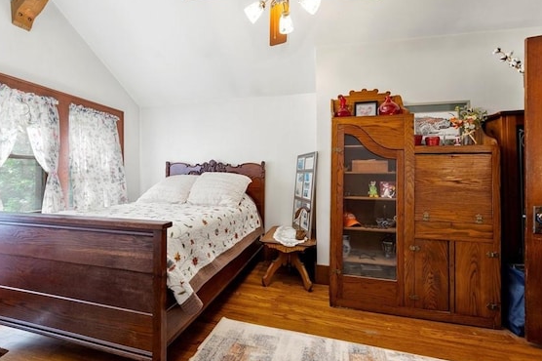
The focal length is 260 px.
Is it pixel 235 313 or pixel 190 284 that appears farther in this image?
pixel 235 313

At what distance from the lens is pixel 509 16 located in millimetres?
2294

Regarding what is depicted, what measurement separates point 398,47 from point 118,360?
340 centimetres

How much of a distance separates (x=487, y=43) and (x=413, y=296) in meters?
2.35

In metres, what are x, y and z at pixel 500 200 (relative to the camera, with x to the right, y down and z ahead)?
(1.75, 0.15, 2.07)

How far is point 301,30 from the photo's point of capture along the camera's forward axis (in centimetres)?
260

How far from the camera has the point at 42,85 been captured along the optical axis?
261 centimetres

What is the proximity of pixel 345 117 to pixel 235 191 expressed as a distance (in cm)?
148

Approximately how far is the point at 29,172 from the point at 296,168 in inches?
118

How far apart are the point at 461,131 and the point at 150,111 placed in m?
3.96

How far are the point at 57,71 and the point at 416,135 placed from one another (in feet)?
12.6

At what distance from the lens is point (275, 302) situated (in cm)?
232

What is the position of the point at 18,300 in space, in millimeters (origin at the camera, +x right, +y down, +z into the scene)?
(-1575, 747, 1563)

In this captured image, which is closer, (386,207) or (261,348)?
(261,348)

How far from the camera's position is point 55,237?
58.5 inches

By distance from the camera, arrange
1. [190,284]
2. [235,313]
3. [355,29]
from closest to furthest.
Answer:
[190,284] → [235,313] → [355,29]

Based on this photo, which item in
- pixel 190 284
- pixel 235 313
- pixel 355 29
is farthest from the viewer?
pixel 355 29

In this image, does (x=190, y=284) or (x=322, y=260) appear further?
(x=322, y=260)

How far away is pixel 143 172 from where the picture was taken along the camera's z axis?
4.00 meters

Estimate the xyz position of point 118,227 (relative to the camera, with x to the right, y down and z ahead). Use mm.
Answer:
(-818, 251, 1356)

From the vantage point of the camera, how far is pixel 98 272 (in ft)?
4.67

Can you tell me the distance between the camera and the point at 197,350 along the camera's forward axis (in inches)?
66.0

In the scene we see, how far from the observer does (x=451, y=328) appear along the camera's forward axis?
2.04m
